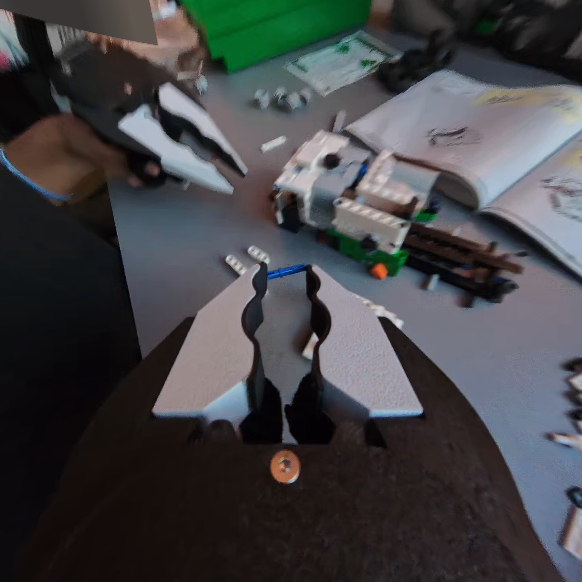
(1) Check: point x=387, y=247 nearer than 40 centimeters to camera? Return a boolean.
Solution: true
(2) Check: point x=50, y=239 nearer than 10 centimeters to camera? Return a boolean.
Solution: false
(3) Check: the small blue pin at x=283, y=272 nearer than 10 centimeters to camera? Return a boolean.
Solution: false
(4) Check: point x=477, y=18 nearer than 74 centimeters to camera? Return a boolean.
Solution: true
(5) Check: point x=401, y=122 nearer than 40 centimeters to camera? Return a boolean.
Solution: true
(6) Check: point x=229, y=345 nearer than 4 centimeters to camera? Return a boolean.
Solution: false
